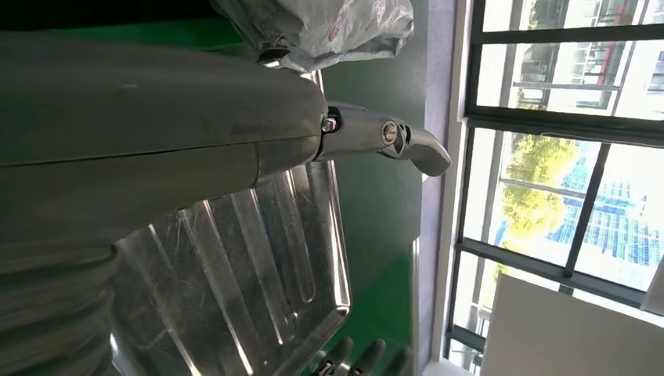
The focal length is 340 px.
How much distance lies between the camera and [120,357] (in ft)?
0.763
